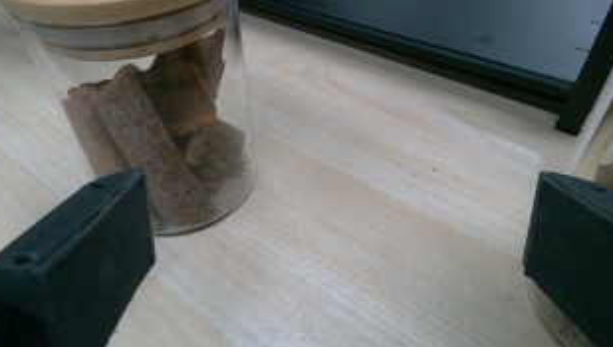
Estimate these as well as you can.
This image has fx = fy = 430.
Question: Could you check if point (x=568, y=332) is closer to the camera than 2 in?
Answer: Nope

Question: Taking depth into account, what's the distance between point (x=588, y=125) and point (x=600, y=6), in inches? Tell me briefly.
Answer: As the crow flies, point (x=588, y=125) to point (x=600, y=6) is 4.7 in.

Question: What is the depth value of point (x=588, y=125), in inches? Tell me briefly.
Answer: The depth at point (x=588, y=125) is 7.9 in.

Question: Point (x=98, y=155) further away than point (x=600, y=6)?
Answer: Nope

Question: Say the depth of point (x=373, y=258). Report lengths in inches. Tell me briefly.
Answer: In camera coordinates, point (x=373, y=258) has a depth of 5.9 in.

